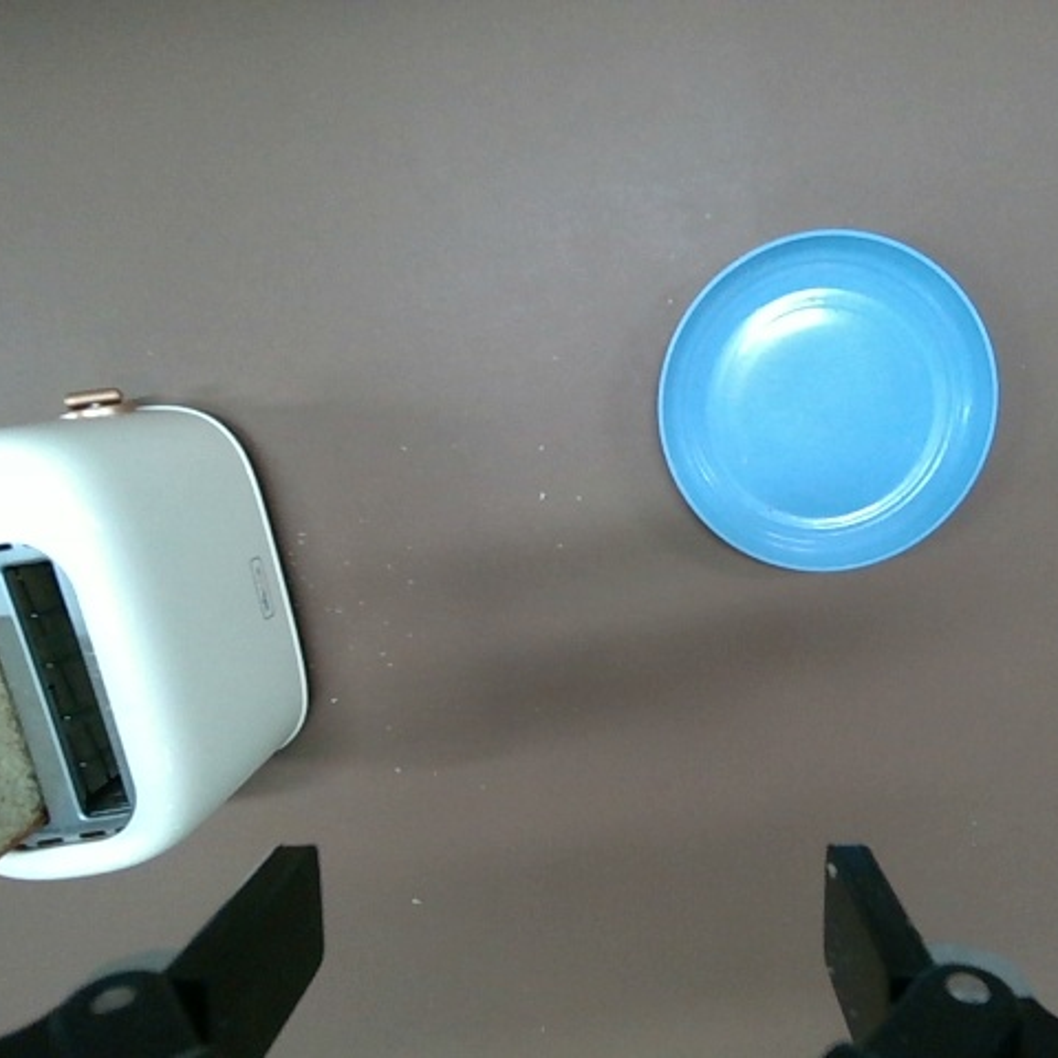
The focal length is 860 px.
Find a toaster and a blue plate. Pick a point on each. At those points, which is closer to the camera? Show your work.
Toaster: at (102, 530), depth: about 38.6 cm
Blue plate: at (827, 395), depth: about 51.4 cm
Compare the depths: 38.6 < 51.4
Closer: toaster
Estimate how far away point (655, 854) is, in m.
0.585
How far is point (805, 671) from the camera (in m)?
0.557
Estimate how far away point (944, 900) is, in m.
0.587
